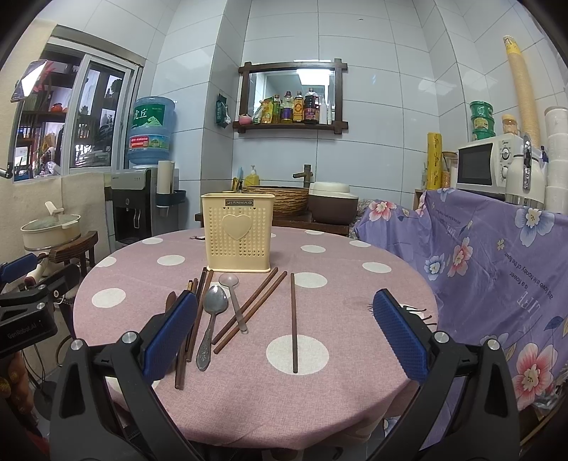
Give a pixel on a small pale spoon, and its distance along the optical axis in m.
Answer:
(233, 294), 0.344 m

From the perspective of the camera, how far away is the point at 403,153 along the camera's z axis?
1.24 meters

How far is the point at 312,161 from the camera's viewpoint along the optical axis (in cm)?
137.8

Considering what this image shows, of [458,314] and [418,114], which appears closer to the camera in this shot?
[458,314]

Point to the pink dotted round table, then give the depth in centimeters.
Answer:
(337, 390), 16.5 centimeters

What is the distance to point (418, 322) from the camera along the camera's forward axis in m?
0.07

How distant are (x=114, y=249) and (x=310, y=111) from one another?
1.45 metres

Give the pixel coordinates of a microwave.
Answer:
(486, 166)

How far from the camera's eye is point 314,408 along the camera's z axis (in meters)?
0.14

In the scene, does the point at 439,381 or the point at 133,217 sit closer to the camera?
the point at 439,381

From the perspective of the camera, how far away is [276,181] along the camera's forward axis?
1.45 meters

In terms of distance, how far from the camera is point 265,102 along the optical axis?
50.16 inches

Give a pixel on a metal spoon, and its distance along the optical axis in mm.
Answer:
(212, 319), 271 mm

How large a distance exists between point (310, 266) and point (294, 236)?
0.26m

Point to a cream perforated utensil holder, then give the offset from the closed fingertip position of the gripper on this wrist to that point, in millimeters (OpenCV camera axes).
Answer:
[238,233], offset (-90, -27, 285)

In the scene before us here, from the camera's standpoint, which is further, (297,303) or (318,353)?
(297,303)

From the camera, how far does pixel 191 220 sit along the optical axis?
1189 millimetres

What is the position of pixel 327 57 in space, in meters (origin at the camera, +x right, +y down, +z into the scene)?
(0.304, -1.221, 1.183)

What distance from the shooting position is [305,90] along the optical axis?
128.8 centimetres

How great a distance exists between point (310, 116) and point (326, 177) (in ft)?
1.35

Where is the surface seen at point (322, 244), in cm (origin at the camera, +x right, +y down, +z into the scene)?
(11.7, 4.8, 66.1)

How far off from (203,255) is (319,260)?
0.29m
